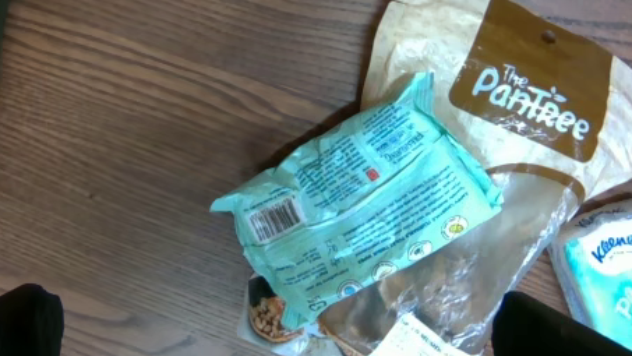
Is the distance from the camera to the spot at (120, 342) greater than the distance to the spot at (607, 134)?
Yes.
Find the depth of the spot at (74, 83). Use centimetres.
25.4
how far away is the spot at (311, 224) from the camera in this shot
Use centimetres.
22.8
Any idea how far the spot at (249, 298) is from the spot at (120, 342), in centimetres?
11.1
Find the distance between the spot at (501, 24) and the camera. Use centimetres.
22.1
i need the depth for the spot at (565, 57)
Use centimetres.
22.5
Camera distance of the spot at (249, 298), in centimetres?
24.1
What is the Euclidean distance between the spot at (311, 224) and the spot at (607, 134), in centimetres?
14.4
